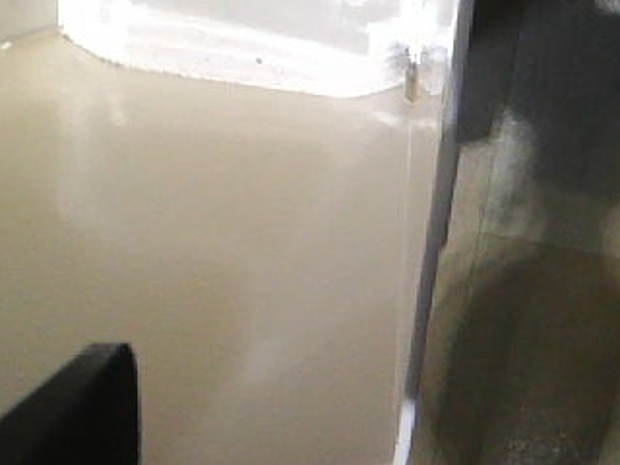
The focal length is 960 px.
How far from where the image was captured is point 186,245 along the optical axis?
1.330 ft

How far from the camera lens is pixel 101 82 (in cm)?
62.4

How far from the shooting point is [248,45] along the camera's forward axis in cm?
68.8

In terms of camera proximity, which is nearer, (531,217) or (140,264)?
(140,264)

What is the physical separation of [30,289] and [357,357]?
0.127 meters

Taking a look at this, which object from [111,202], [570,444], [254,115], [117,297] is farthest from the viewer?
[570,444]

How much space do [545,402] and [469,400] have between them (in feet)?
0.198

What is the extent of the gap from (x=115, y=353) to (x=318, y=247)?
11.63 inches

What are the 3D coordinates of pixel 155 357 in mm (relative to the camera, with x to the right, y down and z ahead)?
(-48, 40, 315)

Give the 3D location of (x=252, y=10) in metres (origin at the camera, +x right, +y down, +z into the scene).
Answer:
(-0.040, -0.159, 0.683)

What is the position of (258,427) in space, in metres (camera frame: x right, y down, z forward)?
(-0.014, 0.055, 0.276)

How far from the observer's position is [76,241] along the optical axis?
0.401 m

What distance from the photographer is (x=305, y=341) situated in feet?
1.085

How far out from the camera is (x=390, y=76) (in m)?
0.689

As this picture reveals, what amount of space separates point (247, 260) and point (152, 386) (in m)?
0.107

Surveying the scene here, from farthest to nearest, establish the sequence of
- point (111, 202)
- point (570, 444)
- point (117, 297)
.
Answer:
point (570, 444) > point (111, 202) > point (117, 297)

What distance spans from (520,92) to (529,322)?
0.184 m

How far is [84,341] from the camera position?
1.059 ft

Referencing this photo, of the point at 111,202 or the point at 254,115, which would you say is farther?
the point at 254,115

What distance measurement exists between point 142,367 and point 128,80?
0.374 meters

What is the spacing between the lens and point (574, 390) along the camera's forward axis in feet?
2.498

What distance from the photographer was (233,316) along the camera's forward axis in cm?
35.2

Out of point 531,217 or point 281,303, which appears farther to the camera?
point 531,217
